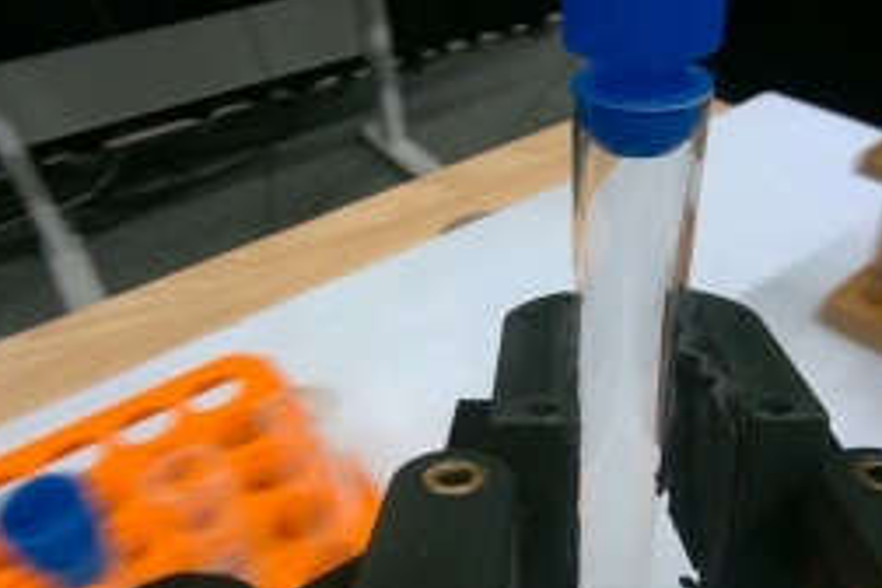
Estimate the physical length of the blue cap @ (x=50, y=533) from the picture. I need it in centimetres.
2.2cm.

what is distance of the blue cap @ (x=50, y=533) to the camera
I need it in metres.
0.134m.

